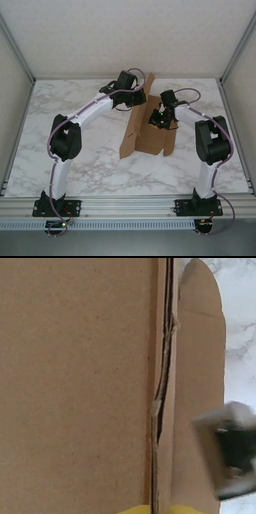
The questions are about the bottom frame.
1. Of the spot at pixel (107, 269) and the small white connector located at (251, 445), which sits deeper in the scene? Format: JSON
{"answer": "spot at pixel (107, 269)"}
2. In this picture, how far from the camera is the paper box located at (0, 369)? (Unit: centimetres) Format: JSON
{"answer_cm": 21.1}
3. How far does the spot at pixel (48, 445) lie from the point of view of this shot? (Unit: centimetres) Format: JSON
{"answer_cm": 20.6}
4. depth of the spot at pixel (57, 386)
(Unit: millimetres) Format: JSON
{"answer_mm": 210}
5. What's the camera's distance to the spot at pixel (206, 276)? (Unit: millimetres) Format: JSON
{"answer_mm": 321}
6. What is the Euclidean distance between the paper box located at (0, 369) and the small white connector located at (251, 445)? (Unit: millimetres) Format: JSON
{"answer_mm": 134}
